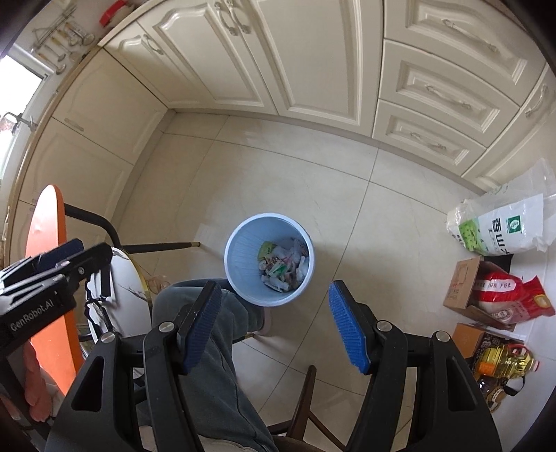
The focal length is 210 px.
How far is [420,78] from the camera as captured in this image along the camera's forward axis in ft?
1.100

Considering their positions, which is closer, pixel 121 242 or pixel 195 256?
pixel 195 256

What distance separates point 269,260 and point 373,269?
0.367m

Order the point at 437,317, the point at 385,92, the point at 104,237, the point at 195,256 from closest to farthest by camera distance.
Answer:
the point at 385,92, the point at 437,317, the point at 195,256, the point at 104,237

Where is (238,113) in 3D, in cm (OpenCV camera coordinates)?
(-18.0, -58.1, 96.3)

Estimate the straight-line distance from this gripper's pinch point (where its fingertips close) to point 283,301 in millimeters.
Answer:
405

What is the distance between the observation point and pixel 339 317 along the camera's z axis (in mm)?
97

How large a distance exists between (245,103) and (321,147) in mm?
387

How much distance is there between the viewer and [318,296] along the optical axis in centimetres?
72.1

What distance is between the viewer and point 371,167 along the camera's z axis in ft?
2.477

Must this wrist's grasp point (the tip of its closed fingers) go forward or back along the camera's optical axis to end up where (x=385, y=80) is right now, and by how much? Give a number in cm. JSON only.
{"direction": "forward", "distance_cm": 28.1}

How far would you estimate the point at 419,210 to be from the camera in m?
0.674

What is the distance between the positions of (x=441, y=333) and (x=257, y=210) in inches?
31.78

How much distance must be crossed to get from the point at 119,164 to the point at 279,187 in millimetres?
932

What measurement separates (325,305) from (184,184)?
2.777ft

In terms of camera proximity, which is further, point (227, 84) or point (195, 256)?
point (195, 256)

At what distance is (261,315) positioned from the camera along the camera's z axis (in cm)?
67.7

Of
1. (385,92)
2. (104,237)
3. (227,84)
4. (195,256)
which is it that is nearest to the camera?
(385,92)

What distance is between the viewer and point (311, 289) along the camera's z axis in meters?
0.732

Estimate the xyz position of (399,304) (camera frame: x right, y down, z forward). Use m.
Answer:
(0.442, 0.269, 0.634)

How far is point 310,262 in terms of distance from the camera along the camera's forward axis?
20.11 inches

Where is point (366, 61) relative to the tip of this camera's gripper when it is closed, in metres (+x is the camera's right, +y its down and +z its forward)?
(0.233, -0.458, 0.252)

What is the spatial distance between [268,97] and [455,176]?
0.812 metres

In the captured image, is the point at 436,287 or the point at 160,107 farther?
the point at 160,107

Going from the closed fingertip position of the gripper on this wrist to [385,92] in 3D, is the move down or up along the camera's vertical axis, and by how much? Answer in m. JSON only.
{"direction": "up", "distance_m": 0.417}

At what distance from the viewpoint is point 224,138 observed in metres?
0.981

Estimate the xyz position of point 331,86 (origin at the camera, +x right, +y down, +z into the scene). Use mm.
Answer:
(179, -439, 544)
